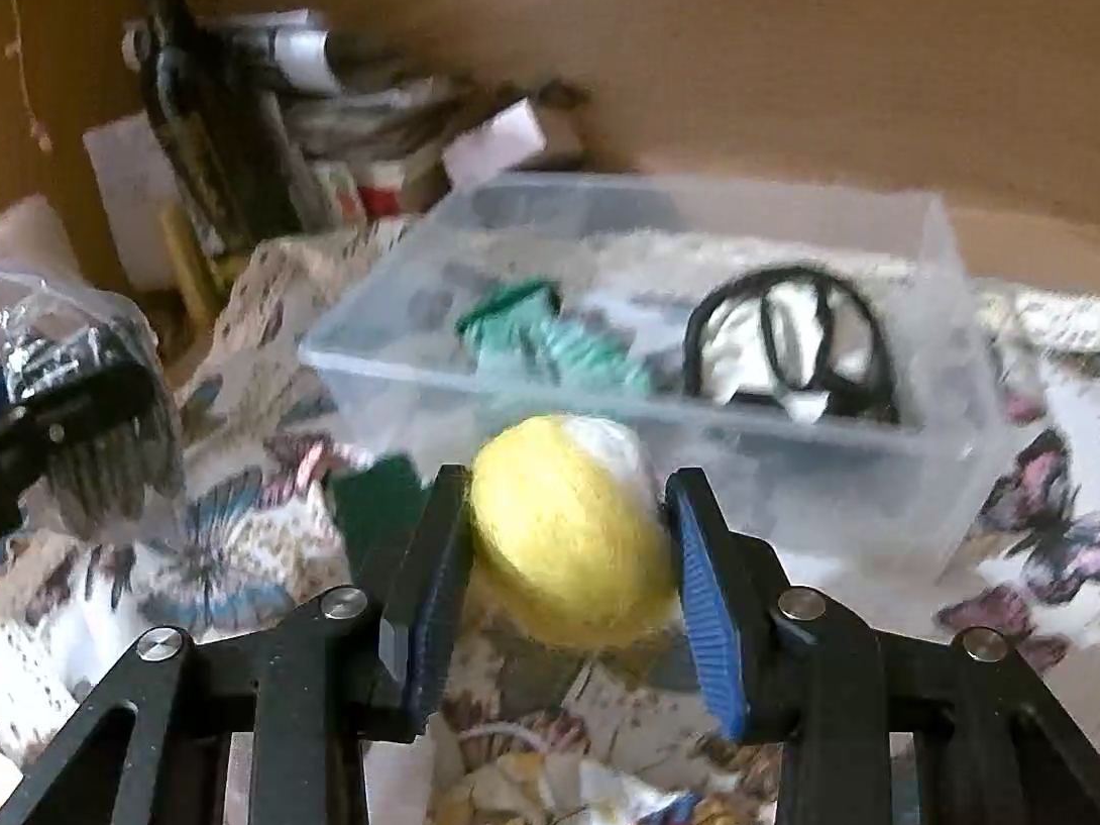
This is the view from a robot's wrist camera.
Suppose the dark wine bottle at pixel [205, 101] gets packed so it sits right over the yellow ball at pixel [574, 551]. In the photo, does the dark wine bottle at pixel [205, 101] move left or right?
right
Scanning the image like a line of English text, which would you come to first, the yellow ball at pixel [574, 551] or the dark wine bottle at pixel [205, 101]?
the dark wine bottle
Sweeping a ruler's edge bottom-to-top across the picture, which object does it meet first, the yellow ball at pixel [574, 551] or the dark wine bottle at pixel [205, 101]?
the yellow ball
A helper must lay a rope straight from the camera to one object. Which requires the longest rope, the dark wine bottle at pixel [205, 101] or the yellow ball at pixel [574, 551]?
the dark wine bottle
